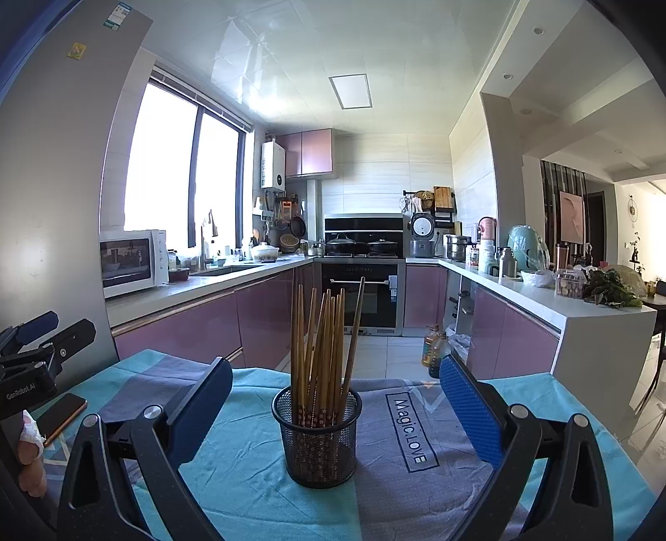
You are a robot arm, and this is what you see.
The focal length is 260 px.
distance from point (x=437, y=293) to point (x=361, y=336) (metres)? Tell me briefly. Just about 0.85 metres.
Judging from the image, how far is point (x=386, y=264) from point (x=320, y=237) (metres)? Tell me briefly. Around 0.93 metres.
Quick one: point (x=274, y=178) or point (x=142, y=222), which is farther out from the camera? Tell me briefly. The more distant is point (x=274, y=178).
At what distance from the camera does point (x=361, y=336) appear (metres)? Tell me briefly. It's 2.50 metres away.
